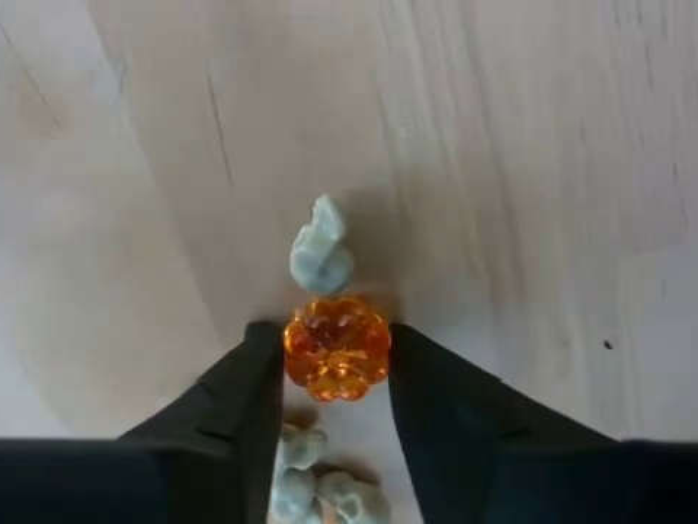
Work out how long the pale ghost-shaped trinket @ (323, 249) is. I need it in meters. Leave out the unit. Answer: 0.019
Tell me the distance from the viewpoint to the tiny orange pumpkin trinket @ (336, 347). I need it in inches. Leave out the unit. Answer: 3.4
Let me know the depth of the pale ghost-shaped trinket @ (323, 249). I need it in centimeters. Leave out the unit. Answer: 8.8
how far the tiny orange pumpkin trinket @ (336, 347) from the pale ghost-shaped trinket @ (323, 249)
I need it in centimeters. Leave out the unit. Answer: 1.8
